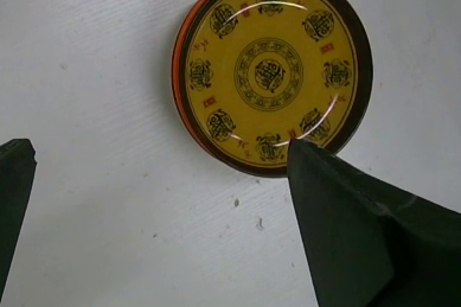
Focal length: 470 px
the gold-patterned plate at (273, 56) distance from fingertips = 0.215 metres
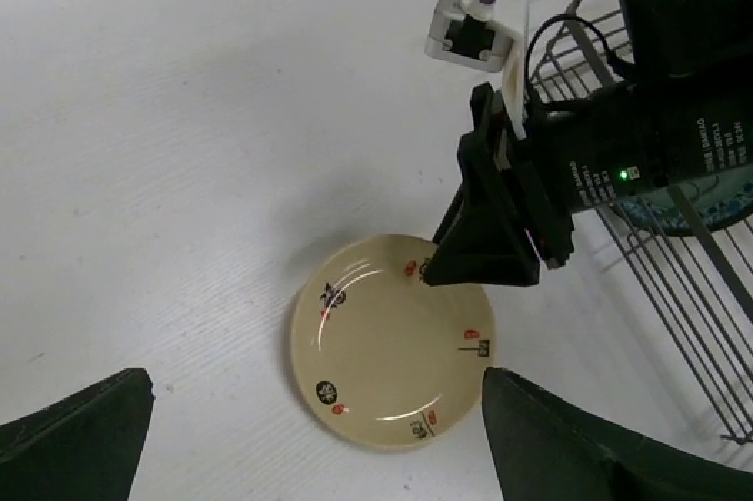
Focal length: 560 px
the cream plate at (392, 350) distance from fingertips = 0.268 metres
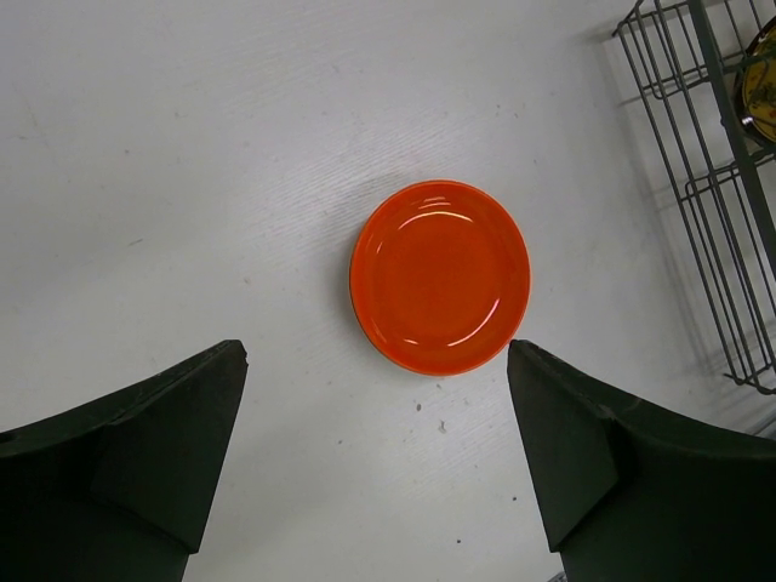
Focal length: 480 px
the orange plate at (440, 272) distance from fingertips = 0.241 metres
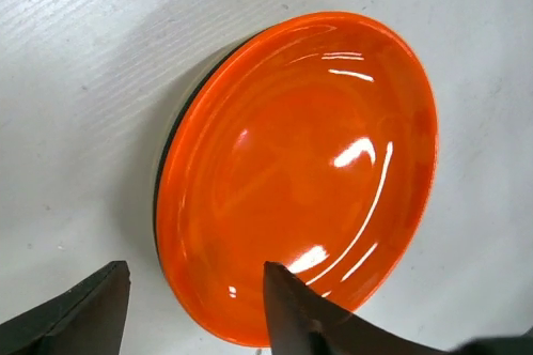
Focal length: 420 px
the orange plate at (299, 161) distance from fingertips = 0.081 metres
